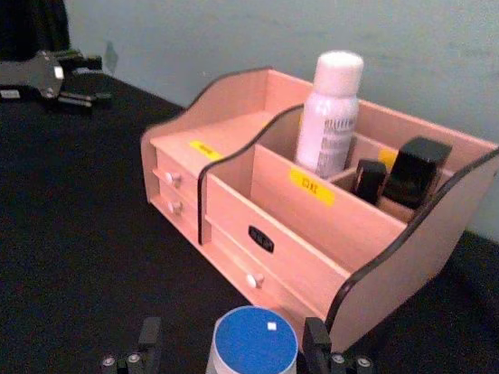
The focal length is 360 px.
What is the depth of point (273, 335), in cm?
23.0
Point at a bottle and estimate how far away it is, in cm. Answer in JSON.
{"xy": [330, 111], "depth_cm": 28.2}
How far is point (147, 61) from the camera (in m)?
0.757
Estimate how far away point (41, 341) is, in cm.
28.8
